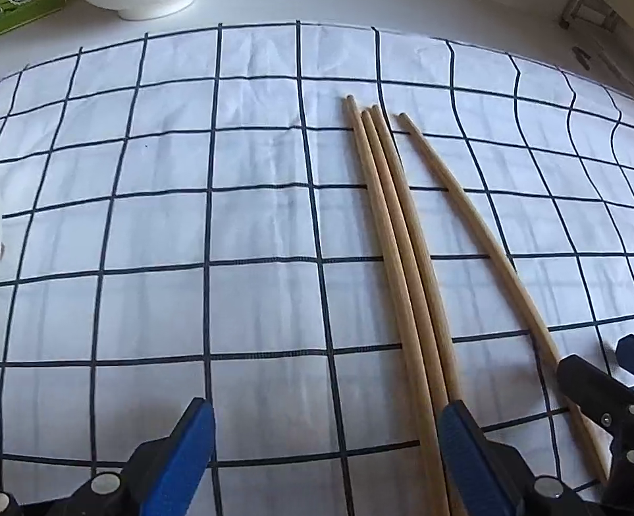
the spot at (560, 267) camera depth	18.5 cm.
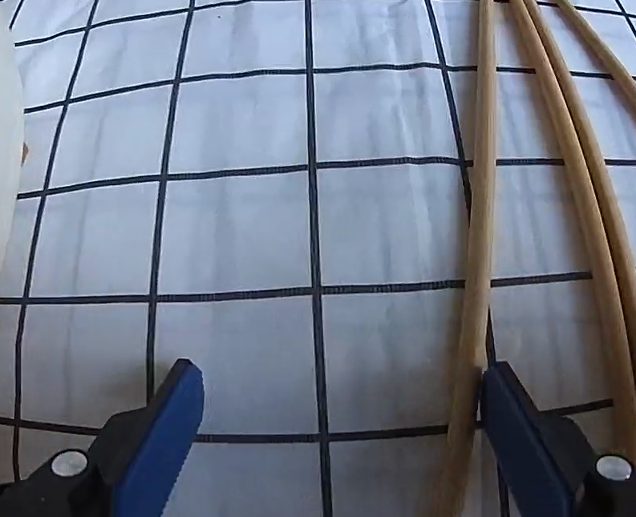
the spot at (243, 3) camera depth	17.3 cm.
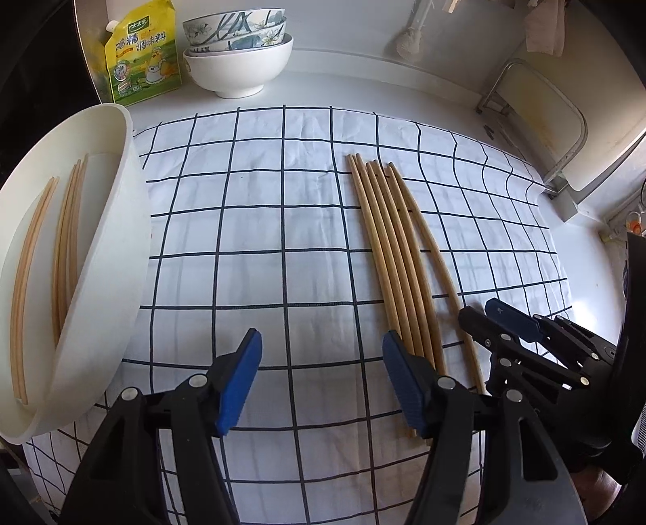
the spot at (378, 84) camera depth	31.1 cm.
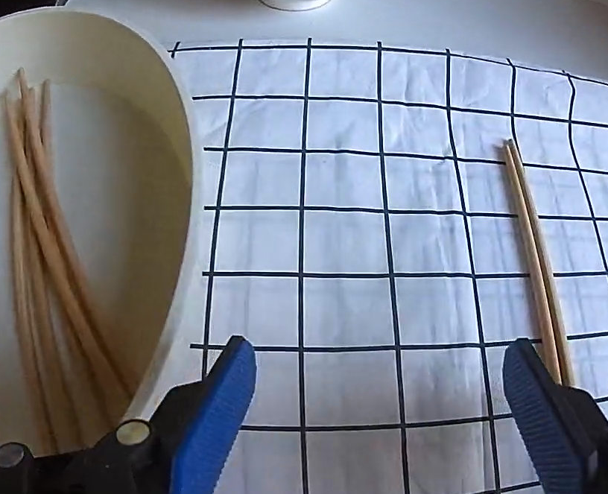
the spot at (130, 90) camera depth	24.6 cm.
